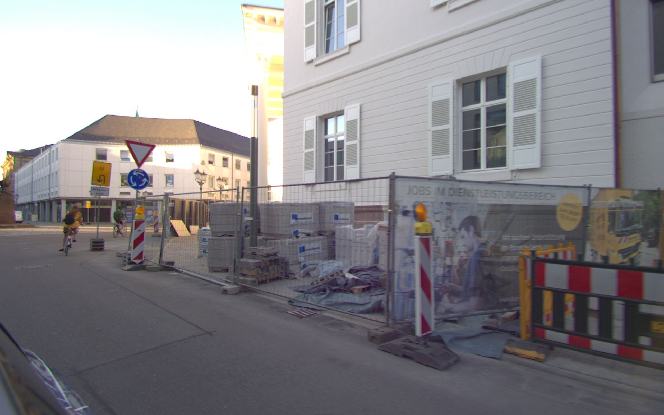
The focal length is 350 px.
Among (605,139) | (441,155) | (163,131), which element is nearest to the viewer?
(605,139)

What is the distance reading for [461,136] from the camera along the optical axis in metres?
10.1

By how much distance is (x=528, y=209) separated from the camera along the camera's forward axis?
4893mm

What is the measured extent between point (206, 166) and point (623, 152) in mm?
53054

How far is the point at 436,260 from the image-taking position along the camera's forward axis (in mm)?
6384

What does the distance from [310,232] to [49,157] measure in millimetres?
65422

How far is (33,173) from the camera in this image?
66949 mm

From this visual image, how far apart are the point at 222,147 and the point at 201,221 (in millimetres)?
33206

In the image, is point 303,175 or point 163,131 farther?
point 163,131

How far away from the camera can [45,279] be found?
727 cm

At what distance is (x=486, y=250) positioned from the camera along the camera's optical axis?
466 centimetres

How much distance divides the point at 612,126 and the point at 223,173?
2168 inches

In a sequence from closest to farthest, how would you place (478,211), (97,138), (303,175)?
(478,211), (303,175), (97,138)

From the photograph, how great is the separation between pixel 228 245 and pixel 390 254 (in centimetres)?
404

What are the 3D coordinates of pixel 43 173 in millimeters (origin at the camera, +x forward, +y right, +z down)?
(58924, -48428, -5402)

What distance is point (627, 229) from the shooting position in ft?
20.2

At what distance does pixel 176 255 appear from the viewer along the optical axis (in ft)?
40.0

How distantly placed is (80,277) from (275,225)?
172 inches

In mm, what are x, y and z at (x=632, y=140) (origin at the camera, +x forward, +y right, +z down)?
(7715, 6826, -1435)

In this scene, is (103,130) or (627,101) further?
(103,130)

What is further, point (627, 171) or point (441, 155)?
point (441, 155)

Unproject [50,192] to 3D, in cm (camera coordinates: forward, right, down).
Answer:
(5369, -4305, -216)

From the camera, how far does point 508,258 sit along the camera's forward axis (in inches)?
187
